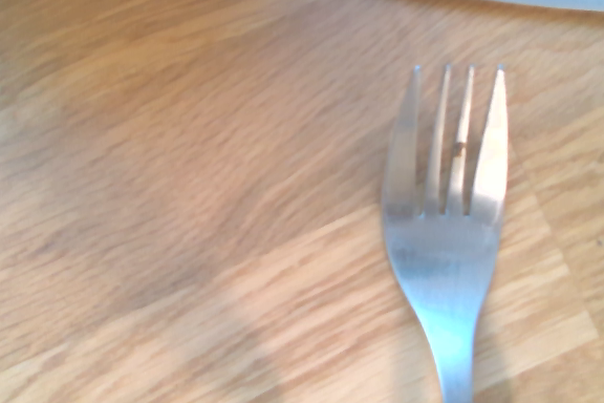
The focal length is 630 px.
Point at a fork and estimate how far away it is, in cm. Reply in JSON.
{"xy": [441, 253], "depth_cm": 15.3}
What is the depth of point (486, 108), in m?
0.156
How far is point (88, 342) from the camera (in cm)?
15.5
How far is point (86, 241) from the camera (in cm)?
15.6
